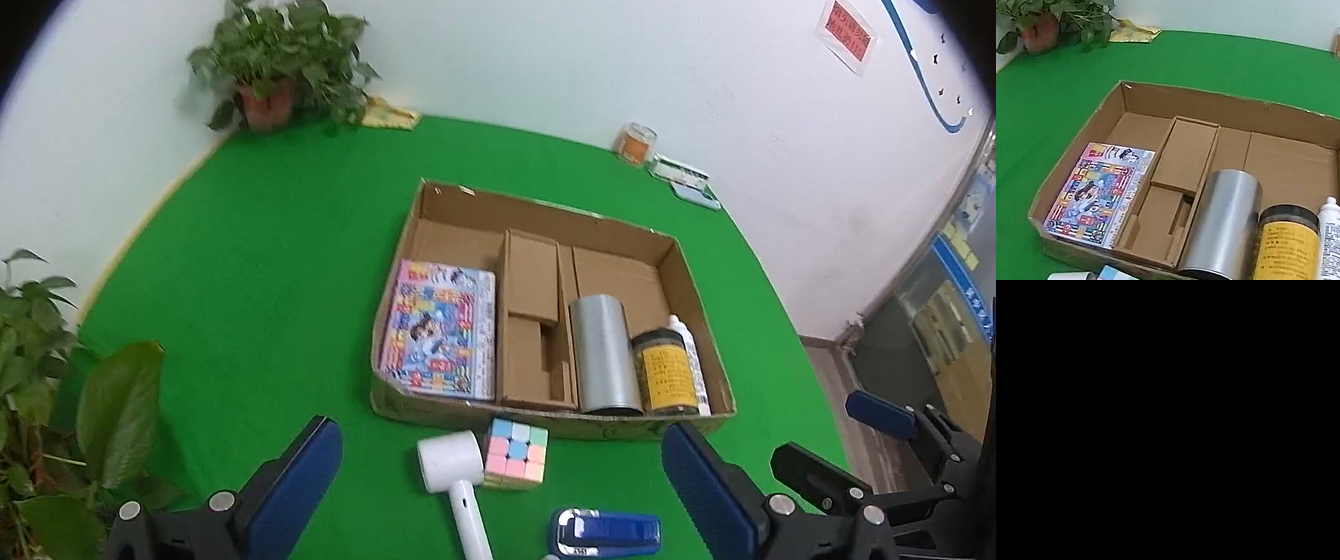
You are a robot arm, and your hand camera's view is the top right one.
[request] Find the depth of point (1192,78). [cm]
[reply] Its depth is about 69.4 cm.
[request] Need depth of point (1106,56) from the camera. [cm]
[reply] It's roughly 81.1 cm from the lens.
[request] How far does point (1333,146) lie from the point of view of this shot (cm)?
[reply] It's roughly 49.1 cm from the lens.
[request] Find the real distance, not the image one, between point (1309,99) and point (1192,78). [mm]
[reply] They're about 250 mm apart.
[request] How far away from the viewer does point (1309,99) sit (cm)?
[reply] 62.6 cm or so.
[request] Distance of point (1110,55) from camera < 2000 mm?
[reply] Yes.
